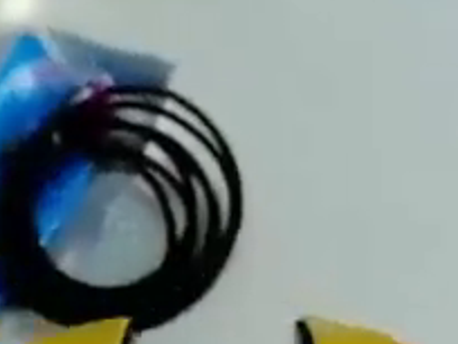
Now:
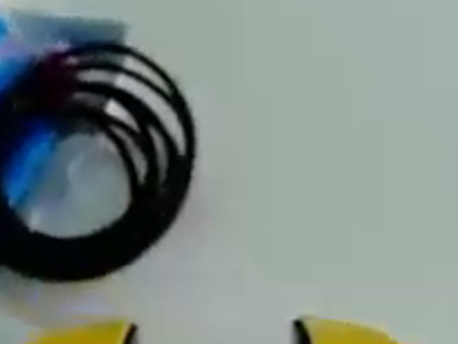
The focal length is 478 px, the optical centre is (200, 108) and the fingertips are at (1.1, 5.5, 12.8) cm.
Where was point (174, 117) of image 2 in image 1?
[218, 169]
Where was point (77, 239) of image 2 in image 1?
[111, 288]
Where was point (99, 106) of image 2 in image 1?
[138, 147]
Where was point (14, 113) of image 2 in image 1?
[52, 146]
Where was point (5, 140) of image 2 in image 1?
[40, 172]
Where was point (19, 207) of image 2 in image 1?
[50, 247]
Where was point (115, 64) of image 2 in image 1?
[157, 105]
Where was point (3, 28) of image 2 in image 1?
[41, 50]
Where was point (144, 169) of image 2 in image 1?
[184, 220]
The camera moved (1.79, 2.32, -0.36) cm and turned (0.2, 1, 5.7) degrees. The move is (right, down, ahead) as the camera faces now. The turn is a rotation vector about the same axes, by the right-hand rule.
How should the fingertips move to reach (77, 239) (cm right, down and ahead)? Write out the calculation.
Same point in image 1: (111, 288)
Lens distortion: too large to triangulate
Estimated depth ~ 17.8 cm
Right of the camera ~ -4.8 cm
Down from the camera ~ 5.1 cm
From the fingertips = (right, down, depth) - fingertips = (-4.8, 5.1, 17.8) - (1.1, 5.5, 12.8) = (-5.9, -0.4, 5.0) cm
Between the fingers? no
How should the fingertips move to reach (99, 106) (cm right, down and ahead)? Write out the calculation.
Same point in image 1: (138, 147)
Lens distortion: small
With the camera's turn undone = (138, 147) rotated by (-0.2, -1, -5.7) degrees = (134, 155)
Shift in y = 155 - 106 = 49 px
Pixels from centre = 155 - 108 = 47 px
Depth = (focal length * move down - pixels from centre * move ahead) / shift = (478 * 2.32 - 47 * (-0.36)) / 49 = (1108.96 - (-16.92)) / 49 = 1125.88 / 49 = 23.0 cm
Right of the camera = (x - centre x) * depth / focal length = (99 - 200) * 23.0 / 478 = -4.9 cm
Down from the camera = (y - centre y) * depth / focal length = (106 - 108) * 23.0 / 478 = -0.1 cm
From the fingertips = (right, down, depth) - fingertips = (-4.9, -0.1, 23.0) - (1.1, 5.5, 12.8) = (-6.0, -5.6, 10.2) cm
Between the fingers? no
